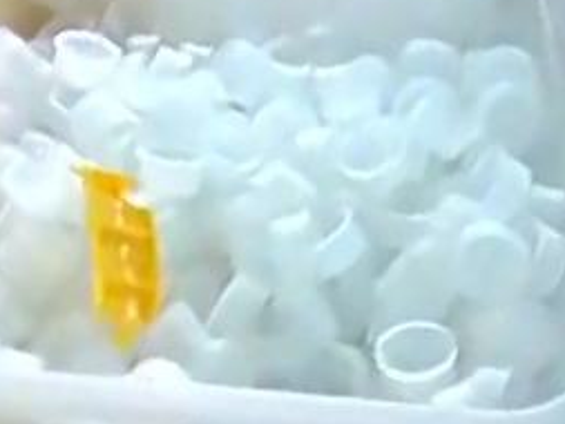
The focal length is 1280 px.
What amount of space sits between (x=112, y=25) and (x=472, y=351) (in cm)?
26.1

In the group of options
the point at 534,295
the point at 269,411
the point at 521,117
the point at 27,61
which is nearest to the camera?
the point at 269,411

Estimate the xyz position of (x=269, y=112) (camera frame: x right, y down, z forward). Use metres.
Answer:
(-0.006, -0.044, 0.570)

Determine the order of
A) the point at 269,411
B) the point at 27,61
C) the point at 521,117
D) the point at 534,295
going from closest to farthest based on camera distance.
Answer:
the point at 269,411 → the point at 534,295 → the point at 521,117 → the point at 27,61

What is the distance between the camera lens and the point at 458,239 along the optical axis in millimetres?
490

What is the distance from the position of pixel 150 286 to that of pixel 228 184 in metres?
0.064

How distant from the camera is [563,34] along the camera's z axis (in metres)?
0.598

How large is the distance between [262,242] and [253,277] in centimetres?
1.6

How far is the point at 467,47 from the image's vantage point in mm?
625

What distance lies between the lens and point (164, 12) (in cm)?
68.6

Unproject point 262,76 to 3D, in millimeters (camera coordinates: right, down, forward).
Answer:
(-10, -63, 602)

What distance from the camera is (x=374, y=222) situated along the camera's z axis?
528mm

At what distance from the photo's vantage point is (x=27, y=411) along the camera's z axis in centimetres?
43.2

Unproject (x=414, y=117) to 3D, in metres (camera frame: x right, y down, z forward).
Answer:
(0.057, -0.041, 0.559)

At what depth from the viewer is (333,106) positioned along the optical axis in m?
0.584

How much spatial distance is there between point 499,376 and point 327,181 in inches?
4.65

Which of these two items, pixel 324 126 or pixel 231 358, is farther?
pixel 324 126

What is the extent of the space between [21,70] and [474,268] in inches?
9.33

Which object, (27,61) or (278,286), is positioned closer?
(278,286)

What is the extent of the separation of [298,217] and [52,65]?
16.0cm

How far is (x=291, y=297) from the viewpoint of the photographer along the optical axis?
1.645 feet

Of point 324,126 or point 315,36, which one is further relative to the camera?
point 315,36

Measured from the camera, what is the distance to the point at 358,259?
0.513m
